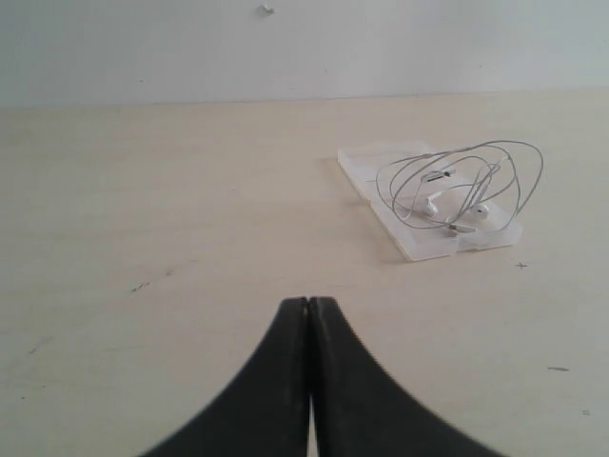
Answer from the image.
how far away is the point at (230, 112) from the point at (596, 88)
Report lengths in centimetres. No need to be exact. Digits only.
62
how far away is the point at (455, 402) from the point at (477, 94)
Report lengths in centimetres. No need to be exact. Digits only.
57
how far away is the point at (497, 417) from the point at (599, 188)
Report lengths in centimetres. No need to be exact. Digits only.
35
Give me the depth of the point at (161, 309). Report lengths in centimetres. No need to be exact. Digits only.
34
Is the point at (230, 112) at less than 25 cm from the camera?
no
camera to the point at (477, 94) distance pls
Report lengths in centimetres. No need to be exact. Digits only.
74
